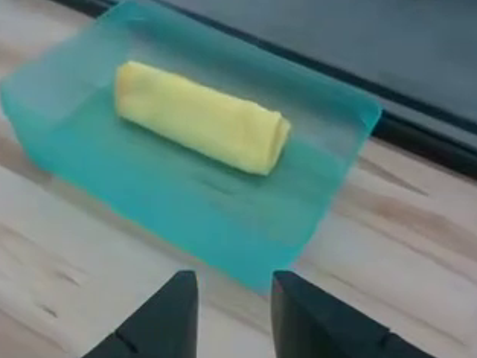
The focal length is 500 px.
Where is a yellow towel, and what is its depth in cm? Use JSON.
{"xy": [212, 122], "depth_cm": 41.6}
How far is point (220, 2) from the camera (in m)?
2.441
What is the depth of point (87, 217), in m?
0.384
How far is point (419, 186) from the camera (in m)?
0.443
